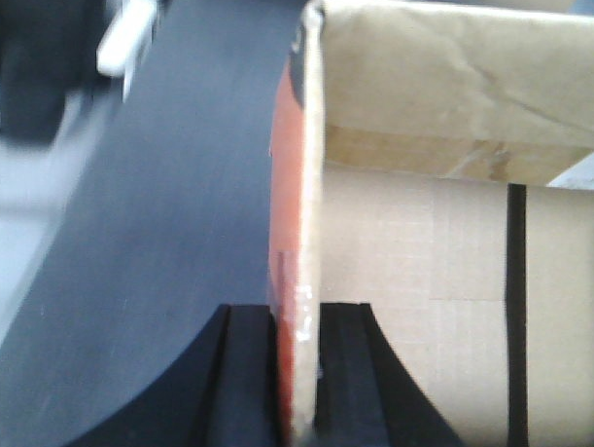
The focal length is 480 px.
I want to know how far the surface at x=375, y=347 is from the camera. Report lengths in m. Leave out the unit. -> 0.09
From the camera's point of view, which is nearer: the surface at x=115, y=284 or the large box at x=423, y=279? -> large box at x=423, y=279
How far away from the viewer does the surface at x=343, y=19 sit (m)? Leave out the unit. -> 0.12
